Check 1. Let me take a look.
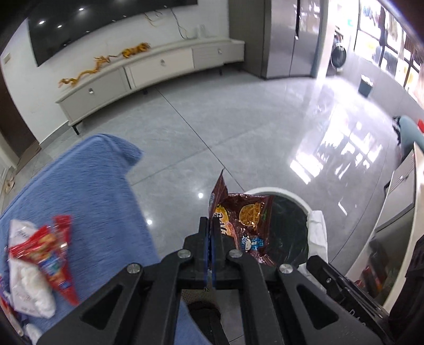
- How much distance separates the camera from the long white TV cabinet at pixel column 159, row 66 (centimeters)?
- 105.9 centimetres
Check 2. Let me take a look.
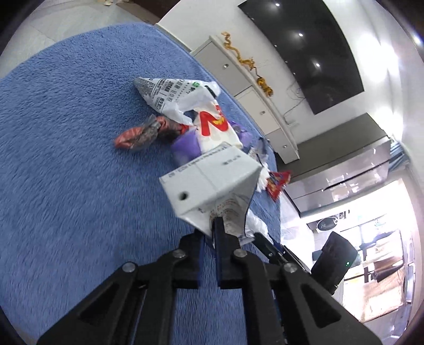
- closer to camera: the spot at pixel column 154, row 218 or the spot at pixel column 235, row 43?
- the spot at pixel column 154, row 218
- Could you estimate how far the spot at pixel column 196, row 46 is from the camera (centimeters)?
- 129.1 centimetres
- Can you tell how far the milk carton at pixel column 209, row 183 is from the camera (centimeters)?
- 10.1 centimetres
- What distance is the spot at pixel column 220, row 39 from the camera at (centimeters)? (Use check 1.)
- 115.3 centimetres
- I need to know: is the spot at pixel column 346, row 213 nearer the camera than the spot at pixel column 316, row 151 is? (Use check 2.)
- no
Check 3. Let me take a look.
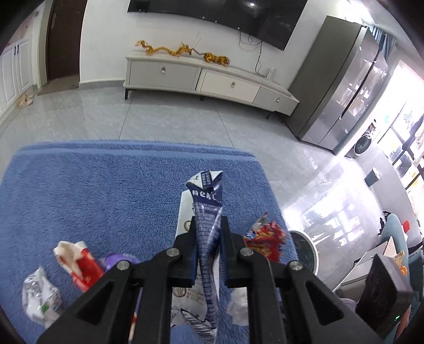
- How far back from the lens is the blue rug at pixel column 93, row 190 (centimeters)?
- 19.5 centimetres
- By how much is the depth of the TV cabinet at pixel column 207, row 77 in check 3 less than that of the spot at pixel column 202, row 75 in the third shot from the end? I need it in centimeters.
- 24.5 centimetres
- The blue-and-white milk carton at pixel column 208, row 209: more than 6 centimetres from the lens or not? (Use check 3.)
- yes
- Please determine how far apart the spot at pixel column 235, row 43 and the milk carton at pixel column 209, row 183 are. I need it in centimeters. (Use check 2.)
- 177.5 centimetres
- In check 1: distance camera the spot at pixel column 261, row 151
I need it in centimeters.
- 79.8 centimetres
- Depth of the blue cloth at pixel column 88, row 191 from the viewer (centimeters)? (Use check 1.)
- 16.1 centimetres
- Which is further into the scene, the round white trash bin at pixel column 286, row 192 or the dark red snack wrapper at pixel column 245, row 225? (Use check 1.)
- the round white trash bin
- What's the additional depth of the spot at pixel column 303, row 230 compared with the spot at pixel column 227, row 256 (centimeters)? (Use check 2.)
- 233.2 centimetres
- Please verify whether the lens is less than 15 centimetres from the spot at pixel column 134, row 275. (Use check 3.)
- yes
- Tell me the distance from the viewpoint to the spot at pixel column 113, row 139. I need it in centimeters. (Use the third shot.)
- 86.0 centimetres
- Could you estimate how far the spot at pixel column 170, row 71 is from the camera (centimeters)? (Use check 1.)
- 114.4 centimetres
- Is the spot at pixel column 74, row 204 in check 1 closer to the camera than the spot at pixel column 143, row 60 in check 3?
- yes
